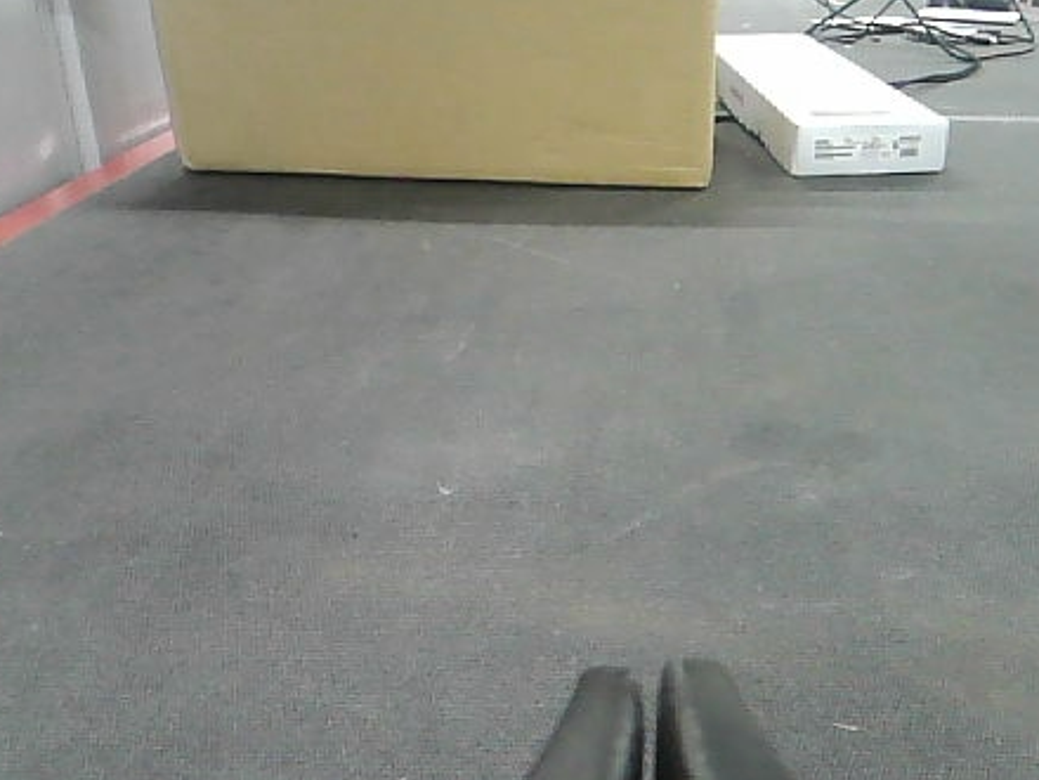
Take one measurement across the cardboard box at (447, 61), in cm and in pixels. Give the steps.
Real size ≈ 44.6 cm
Opposite edges: (164, 61), (711, 61)
Apparent size = 711 - 164 = 547 px
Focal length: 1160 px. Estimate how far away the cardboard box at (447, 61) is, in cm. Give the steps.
Distance from the camera = focal length * real size / apparent size = 1160 * 44.6 / 547 = 94.6 cm
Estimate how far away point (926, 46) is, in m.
1.78
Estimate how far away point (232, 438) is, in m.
0.55
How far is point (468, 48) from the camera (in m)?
0.94
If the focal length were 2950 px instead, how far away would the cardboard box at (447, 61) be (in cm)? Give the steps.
Distance from the camera = focal length * real size / apparent size = 2950 * 44.6 / 547 = 240.5 cm
